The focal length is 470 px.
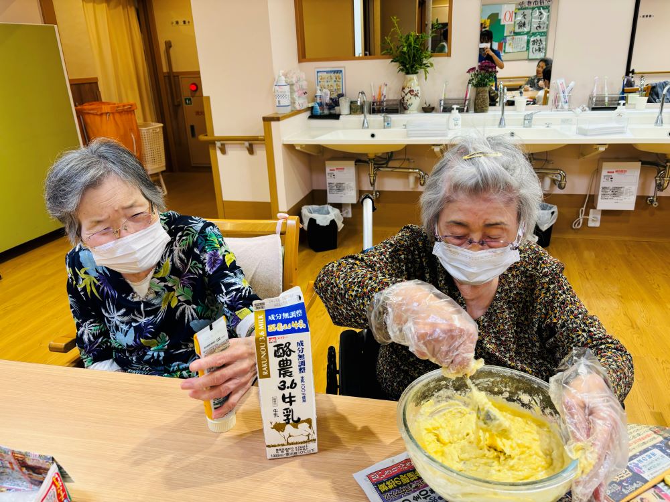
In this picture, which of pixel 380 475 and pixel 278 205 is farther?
pixel 278 205

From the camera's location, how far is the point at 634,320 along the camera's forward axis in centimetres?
267

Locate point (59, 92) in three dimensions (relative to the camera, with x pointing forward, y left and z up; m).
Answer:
(4.29, 2.50, 1.44)

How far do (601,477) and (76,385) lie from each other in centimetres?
108

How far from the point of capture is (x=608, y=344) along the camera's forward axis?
102 centimetres

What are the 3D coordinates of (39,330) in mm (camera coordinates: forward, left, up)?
(2896, 1815, -492)

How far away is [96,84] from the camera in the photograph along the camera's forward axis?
5559 mm

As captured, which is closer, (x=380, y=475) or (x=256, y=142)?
(x=380, y=475)

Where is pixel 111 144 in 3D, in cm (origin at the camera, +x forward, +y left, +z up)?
(130, 62, 29)

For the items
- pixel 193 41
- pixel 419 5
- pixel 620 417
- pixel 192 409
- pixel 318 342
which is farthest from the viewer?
pixel 193 41

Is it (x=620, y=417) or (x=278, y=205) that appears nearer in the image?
(x=620, y=417)

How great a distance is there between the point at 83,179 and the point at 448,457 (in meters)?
1.05

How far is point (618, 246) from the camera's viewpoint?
3.79 m

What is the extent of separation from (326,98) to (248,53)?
75 centimetres

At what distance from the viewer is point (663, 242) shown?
3.80m

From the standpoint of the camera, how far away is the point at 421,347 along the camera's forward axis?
2.81ft

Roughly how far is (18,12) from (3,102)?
1303 mm

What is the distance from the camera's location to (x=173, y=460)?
87cm

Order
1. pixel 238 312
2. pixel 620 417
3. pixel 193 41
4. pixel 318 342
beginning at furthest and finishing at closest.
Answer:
1. pixel 193 41
2. pixel 318 342
3. pixel 238 312
4. pixel 620 417

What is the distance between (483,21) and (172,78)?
14.5 ft

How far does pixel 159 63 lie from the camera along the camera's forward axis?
635 cm

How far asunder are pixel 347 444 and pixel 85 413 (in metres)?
0.57

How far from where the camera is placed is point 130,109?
517cm
